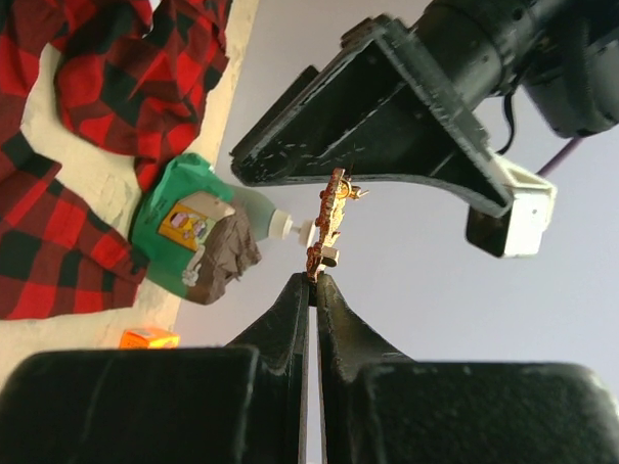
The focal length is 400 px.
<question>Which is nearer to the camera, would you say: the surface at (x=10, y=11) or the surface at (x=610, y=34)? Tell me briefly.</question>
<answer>Should be the surface at (x=610, y=34).</answer>
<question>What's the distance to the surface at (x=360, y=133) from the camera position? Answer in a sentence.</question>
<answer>I'd estimate 17.2 centimeters.</answer>
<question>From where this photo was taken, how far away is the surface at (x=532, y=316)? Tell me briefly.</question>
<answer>Close to 66.3 centimeters.</answer>
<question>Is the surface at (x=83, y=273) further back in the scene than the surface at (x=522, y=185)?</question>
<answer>Yes</answer>
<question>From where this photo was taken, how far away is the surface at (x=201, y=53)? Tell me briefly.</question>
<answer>Roughly 49.6 centimeters.</answer>
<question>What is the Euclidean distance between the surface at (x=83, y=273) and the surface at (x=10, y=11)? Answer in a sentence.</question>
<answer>My estimate is 25.2 centimeters.</answer>
